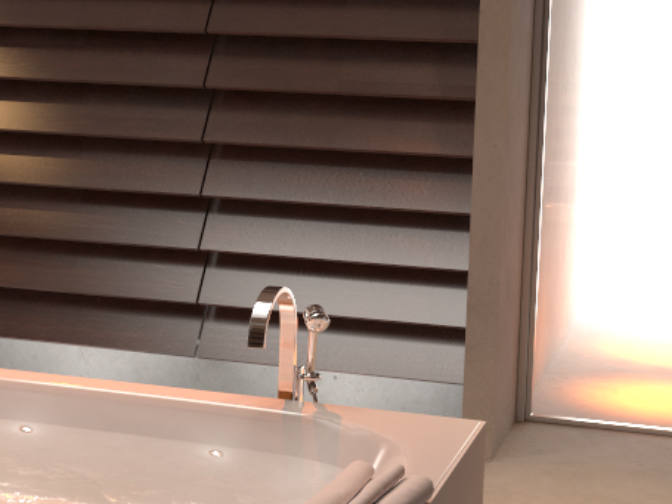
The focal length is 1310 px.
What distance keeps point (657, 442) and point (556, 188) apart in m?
0.93

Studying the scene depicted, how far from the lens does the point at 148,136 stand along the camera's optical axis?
460 centimetres

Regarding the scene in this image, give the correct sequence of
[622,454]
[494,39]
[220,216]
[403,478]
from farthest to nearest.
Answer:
[220,216] > [622,454] > [494,39] > [403,478]

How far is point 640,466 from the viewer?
422 cm

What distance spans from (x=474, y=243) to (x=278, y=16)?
105 cm

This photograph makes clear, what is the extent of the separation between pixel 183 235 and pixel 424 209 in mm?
879

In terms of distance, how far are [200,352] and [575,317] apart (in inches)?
52.1

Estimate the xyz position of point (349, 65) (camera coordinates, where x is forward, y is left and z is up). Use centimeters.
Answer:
(441, -5, 63)

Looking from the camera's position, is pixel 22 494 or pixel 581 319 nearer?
pixel 22 494

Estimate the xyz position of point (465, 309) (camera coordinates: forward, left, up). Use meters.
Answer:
(4.38, -0.43, -0.19)

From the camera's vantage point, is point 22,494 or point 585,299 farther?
point 585,299

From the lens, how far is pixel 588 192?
4.55 m

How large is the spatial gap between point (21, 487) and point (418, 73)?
2.23 metres

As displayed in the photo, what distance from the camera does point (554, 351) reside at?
4653 millimetres

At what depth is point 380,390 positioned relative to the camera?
15.3ft

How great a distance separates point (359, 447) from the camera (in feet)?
8.98

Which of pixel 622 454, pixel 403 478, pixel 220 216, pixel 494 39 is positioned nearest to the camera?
pixel 403 478

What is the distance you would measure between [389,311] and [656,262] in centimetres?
94

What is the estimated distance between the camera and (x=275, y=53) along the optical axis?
450 cm

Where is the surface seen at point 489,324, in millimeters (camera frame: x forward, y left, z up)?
(4161, -486, -227)

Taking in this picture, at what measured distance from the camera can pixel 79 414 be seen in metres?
2.99

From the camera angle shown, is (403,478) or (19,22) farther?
(19,22)

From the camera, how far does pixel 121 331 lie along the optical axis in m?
4.76
